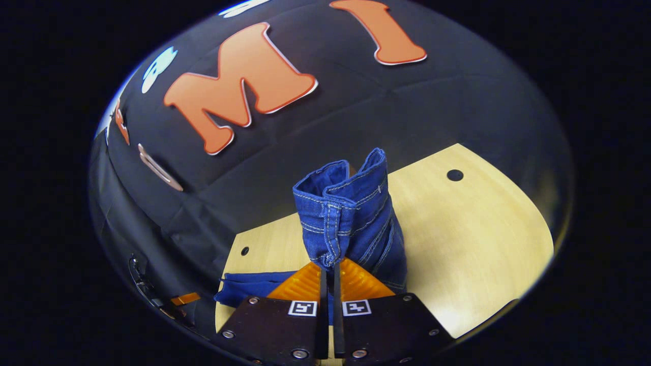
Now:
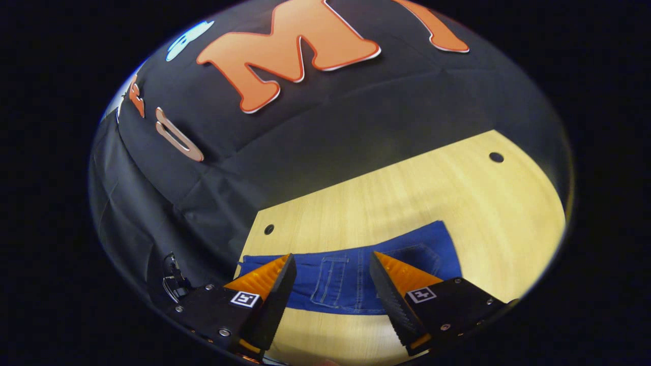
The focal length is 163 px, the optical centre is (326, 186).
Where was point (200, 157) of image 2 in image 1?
[180, 188]
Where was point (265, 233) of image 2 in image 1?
[242, 254]
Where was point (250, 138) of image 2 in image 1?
[218, 174]
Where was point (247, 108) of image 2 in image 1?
[210, 150]
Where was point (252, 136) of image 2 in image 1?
[218, 173]
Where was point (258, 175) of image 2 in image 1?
[229, 204]
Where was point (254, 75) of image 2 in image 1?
[210, 121]
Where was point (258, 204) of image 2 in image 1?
[235, 228]
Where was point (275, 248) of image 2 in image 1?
[249, 267]
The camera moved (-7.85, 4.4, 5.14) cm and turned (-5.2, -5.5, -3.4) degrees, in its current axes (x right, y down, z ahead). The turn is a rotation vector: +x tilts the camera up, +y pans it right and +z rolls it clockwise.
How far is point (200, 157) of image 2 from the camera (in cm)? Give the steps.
Same point in image 1: (180, 188)
Lens distortion: too large to triangulate
Estimated depth ≈ 41.9 cm
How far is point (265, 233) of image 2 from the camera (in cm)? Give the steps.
Same point in image 1: (242, 254)
Lens distortion: too large to triangulate
Estimated depth ≈ 56.0 cm
